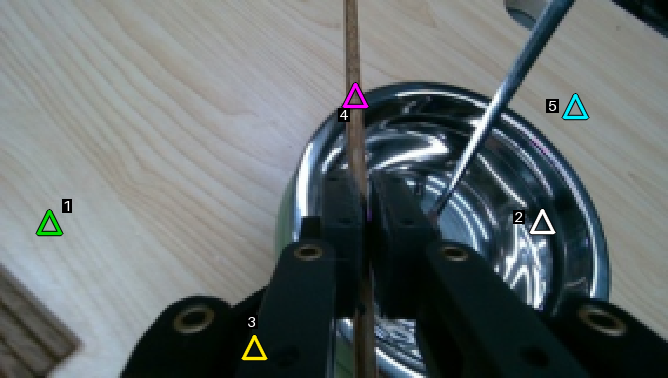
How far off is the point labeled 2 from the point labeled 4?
Around 4.6 inches.
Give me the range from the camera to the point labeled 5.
It's about 10.1 inches away.
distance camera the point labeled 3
Around 1.9 inches.
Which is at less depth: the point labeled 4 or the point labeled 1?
The point labeled 4.
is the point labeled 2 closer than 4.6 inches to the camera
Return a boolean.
False
